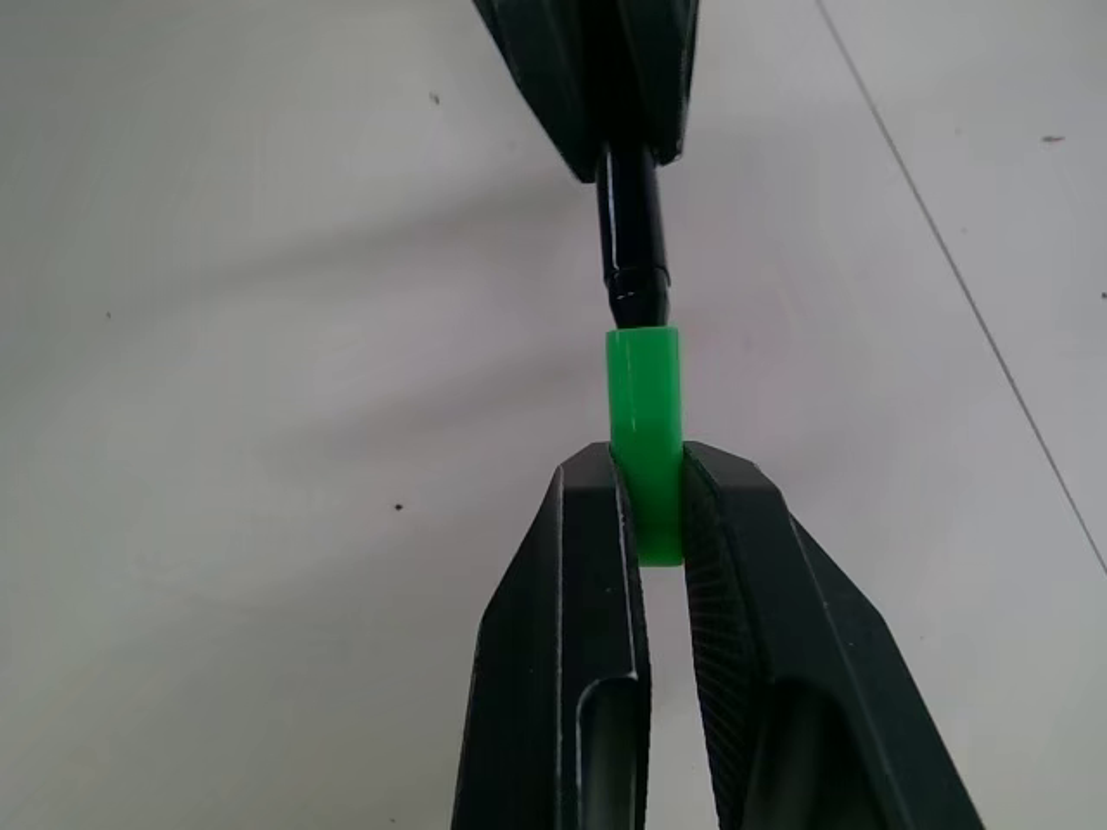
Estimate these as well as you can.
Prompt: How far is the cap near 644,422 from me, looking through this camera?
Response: Depth: 0.095 m.

